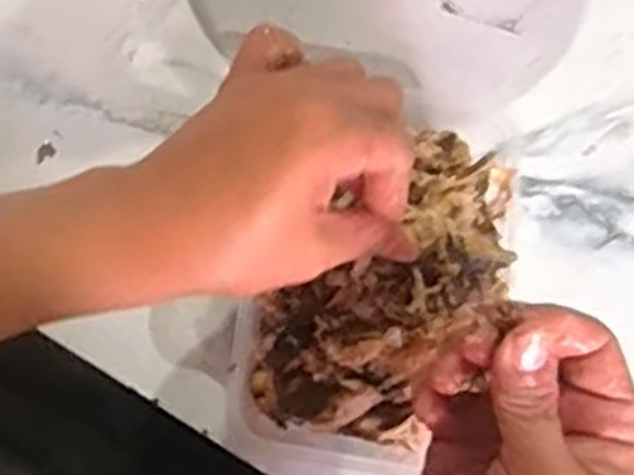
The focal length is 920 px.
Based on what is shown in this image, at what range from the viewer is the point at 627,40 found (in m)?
0.512

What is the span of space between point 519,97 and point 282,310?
178mm

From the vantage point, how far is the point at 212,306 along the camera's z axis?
454mm

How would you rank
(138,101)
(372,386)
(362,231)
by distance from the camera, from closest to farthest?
(362,231)
(372,386)
(138,101)

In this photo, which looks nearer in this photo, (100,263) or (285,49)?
(100,263)

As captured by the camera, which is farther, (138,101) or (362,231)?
(138,101)

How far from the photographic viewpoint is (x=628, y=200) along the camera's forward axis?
19.57 inches

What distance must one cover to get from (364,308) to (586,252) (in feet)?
0.462

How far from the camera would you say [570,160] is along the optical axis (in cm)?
49.6

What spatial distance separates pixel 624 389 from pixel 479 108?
0.194 meters

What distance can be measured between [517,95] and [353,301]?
16.3 cm

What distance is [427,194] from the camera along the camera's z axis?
409 mm

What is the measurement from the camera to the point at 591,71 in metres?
0.507

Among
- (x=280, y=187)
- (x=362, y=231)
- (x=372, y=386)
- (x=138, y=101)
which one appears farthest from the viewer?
(x=138, y=101)

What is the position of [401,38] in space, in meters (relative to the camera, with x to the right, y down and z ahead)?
(0.045, -0.108, 0.497)

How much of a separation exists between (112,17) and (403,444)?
257 mm

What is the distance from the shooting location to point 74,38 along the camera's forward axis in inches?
18.65

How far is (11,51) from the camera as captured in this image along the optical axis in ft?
1.535

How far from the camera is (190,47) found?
47.8cm

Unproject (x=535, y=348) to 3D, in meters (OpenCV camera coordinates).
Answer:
(0.071, 0.035, 0.323)

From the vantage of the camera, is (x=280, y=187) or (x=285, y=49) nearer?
(x=280, y=187)

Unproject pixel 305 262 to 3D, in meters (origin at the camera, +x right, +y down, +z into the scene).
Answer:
(-0.005, 0.008, 0.342)

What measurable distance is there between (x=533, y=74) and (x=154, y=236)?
261mm
